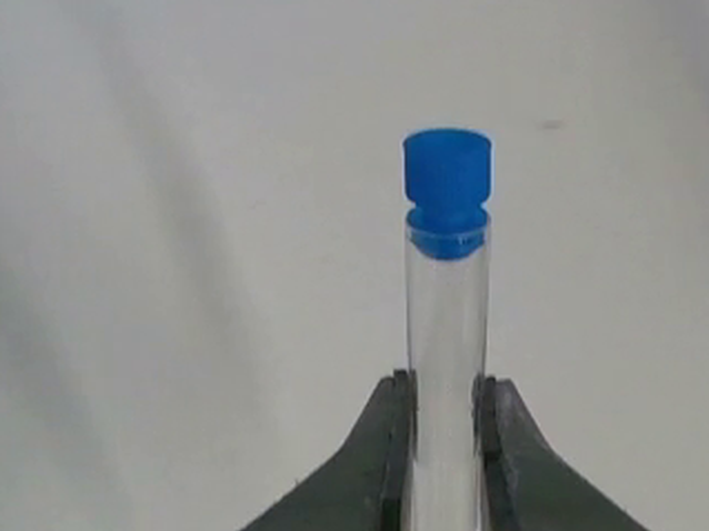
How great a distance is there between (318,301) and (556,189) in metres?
0.100

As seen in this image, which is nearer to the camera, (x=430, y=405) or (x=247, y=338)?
(x=430, y=405)

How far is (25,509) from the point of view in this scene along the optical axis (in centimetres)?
25.0

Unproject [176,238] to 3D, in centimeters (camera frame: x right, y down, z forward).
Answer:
(-5.3, -0.8, 27.2)

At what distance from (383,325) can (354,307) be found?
0.038 feet

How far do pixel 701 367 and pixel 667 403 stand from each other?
22 millimetres

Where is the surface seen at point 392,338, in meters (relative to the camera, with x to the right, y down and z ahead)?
(0.013, 0.025, 0.290)

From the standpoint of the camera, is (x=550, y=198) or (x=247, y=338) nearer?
(x=247, y=338)

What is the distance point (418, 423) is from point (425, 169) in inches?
1.75

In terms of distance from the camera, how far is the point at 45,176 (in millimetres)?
263

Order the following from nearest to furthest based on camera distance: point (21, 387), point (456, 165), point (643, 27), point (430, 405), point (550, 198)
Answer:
point (456, 165) < point (430, 405) < point (21, 387) < point (550, 198) < point (643, 27)

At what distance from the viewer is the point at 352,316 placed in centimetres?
28.6

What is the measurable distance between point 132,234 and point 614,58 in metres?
0.192

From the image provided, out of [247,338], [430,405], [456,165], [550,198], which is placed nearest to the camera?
[456,165]

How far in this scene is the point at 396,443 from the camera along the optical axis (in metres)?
0.111

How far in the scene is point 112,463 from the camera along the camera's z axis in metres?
0.258

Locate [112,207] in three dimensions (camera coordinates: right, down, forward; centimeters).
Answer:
(-7.1, -1.7, 26.8)

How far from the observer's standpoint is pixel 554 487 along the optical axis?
0.092 m

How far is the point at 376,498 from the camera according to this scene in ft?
0.302

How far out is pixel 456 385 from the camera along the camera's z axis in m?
0.140

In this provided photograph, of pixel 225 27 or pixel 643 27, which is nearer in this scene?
pixel 225 27

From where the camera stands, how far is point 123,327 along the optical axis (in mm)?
264

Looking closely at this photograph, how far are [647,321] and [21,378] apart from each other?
0.710ft
